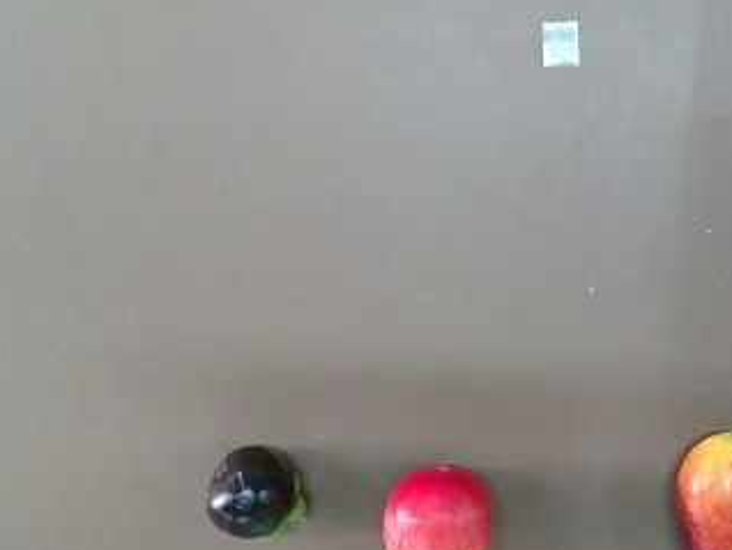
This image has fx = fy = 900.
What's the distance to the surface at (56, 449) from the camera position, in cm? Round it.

69 centimetres

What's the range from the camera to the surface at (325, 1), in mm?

614 millimetres

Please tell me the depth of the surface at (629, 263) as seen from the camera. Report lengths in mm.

602 millimetres

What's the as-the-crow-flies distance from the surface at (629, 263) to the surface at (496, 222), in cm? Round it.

10 centimetres

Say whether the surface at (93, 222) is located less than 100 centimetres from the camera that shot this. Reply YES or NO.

YES

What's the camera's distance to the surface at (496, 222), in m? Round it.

0.61 metres

